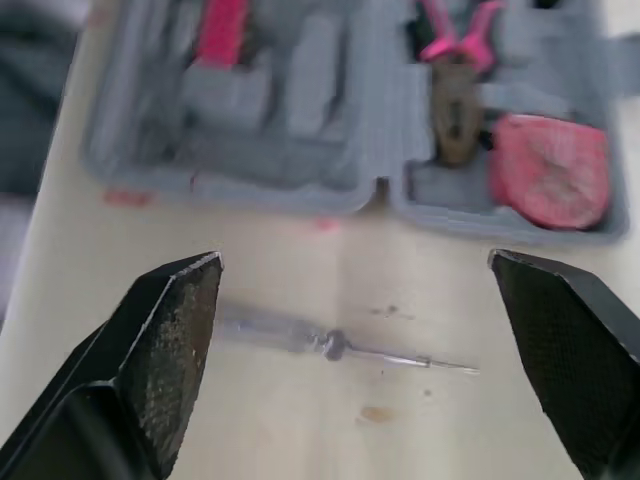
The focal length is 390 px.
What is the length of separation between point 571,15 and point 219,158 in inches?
8.10

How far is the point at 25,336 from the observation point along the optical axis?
0.473ft

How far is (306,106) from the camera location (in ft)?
0.57

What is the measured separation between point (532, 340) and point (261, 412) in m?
0.11

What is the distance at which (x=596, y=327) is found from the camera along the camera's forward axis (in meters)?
0.06

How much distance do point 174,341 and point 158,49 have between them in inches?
5.87

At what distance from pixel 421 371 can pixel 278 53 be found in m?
0.16

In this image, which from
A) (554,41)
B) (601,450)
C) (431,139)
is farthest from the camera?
(554,41)

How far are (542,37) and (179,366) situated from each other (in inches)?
9.49

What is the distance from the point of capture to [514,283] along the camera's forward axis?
0.09 m

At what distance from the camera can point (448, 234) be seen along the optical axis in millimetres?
181

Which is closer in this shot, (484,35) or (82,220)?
(82,220)

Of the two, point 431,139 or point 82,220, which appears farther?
point 431,139

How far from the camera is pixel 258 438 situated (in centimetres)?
15.0

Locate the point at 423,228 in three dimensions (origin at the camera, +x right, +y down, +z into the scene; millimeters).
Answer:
(47, -5, 179)

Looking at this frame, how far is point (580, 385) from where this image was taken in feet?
0.22

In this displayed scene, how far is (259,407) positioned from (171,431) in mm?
92

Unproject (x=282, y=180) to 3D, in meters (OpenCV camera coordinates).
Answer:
(-0.017, -0.025, 0.166)

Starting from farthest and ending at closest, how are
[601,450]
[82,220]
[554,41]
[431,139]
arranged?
[554,41]
[431,139]
[82,220]
[601,450]

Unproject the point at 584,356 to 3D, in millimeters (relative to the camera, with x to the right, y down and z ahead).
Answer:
(45, 20, 65)

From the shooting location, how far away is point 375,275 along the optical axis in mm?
172

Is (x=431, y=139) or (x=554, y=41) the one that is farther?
(x=554, y=41)

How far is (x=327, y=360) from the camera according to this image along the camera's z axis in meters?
0.16
